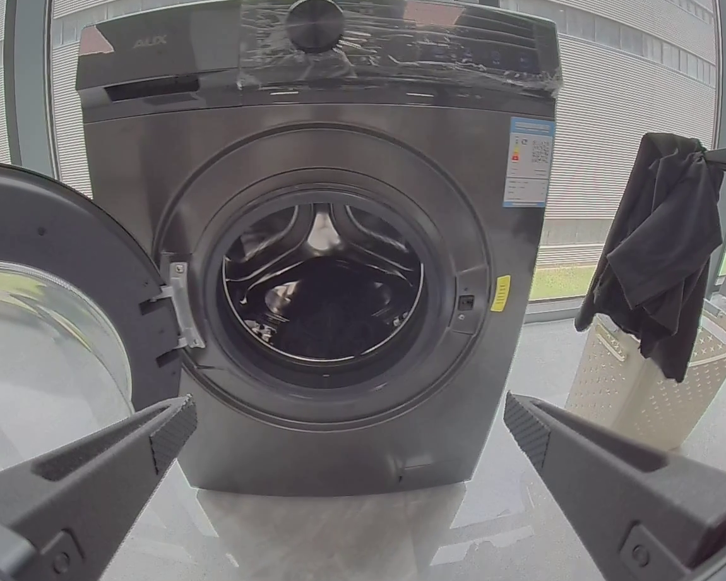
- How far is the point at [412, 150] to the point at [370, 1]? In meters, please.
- 0.172 meters.
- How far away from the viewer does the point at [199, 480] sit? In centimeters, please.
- 59.1 centimeters.
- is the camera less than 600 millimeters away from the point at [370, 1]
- Yes.
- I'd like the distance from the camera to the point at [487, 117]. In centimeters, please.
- 32.8 centimeters.
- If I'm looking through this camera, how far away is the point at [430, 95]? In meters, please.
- 0.309 meters.
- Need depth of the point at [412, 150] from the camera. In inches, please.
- 13.5 inches.
